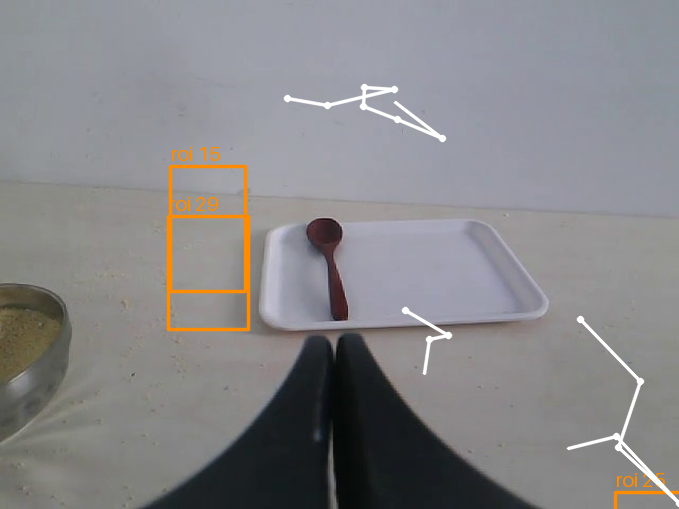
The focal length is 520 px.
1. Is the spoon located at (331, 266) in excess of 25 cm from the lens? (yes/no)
yes
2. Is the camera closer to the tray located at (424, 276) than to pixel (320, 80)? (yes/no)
yes
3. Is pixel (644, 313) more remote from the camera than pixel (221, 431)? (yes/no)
yes
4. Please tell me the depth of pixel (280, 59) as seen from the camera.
62.5 cm
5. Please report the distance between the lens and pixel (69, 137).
71.4 cm
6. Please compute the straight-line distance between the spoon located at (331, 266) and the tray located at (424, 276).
9.6 cm
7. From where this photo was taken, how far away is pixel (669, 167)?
62.7 cm
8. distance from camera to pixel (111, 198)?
70.9 cm
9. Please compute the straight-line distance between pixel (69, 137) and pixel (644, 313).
71.3 cm
